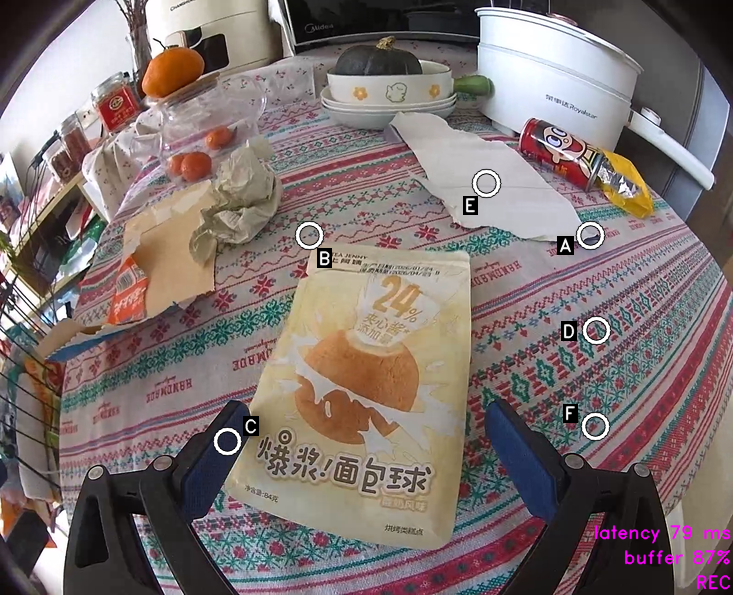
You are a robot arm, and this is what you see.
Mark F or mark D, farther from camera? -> Mark D
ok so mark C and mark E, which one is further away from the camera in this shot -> Mark E
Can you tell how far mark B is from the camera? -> 18.8 cm
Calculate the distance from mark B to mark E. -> 15.0 cm
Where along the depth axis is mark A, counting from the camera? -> 16.8 cm
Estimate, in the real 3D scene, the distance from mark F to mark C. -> 16.9 cm
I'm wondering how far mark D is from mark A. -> 9.4 cm
